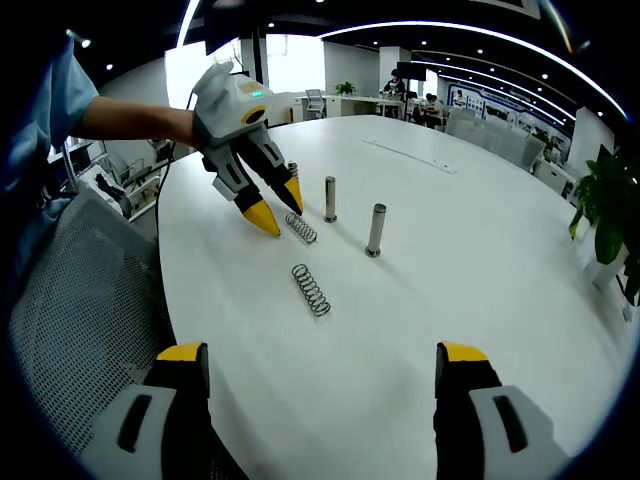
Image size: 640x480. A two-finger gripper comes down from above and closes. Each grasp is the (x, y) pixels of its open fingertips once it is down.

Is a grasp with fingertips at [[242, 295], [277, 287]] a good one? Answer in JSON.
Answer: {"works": false, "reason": "misses"}

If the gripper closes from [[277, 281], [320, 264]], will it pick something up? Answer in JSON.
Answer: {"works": true}

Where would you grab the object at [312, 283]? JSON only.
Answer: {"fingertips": [[284, 284], [321, 273]]}

